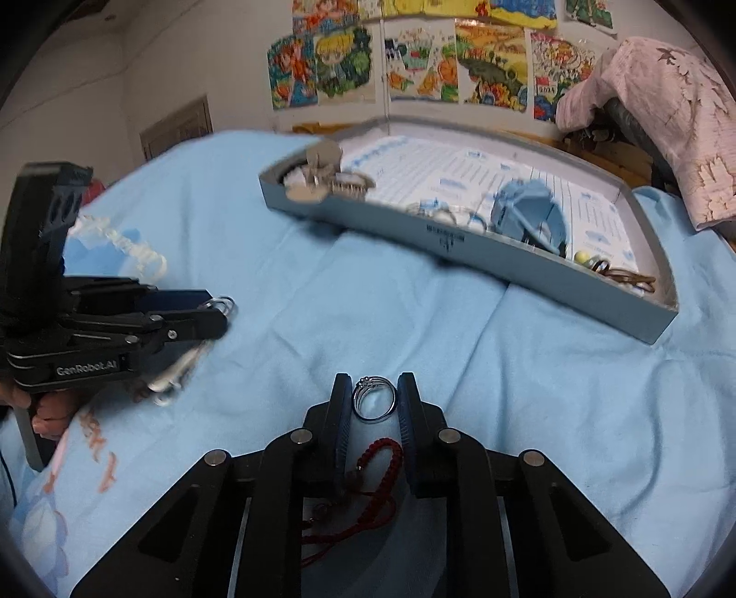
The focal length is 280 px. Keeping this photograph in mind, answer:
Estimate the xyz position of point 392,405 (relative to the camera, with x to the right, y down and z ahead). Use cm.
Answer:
(0.9, 3.9, 11.1)

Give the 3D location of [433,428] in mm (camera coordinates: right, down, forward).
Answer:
(20, 37, 82)

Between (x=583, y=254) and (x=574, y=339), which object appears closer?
(x=574, y=339)

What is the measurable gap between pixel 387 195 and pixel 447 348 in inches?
6.30

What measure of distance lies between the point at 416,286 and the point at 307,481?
0.13 m

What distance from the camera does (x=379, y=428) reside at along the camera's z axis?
0.11 metres

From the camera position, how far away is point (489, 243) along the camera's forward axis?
0.15 meters

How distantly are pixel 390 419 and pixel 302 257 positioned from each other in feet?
0.45

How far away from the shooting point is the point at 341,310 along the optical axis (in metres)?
0.15

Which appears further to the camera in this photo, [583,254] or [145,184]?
[145,184]

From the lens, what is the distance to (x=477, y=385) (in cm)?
10.4

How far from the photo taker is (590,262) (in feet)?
0.46

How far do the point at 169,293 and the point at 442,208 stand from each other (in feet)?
0.70

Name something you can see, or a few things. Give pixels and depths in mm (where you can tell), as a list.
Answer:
- white lace band [134,248]
- grey-blue jewelry box [460,243]: 162 mm
- blue pouch [528,215]: 168 mm
- red cord bracelet [372,465]
- silver clasp [172,373]: 126 mm

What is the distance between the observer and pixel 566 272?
0.425 feet

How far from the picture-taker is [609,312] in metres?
0.12

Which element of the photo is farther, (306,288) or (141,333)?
(306,288)

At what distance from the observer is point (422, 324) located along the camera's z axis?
0.489 feet
